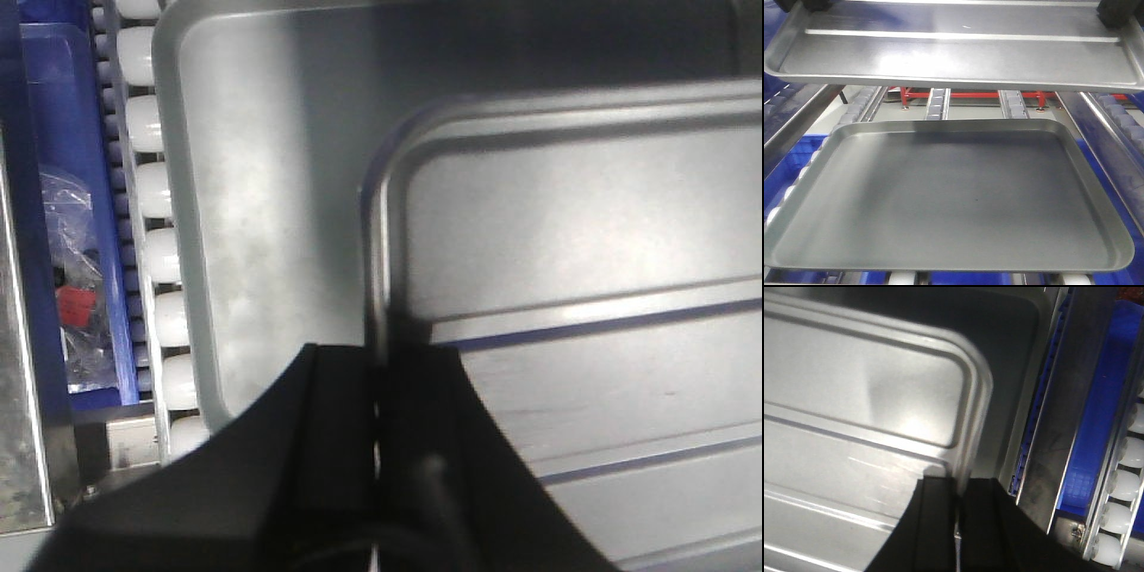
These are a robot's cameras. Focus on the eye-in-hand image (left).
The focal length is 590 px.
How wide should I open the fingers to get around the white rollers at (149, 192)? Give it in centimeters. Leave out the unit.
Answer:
1.5
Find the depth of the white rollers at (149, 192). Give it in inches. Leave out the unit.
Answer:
11.8
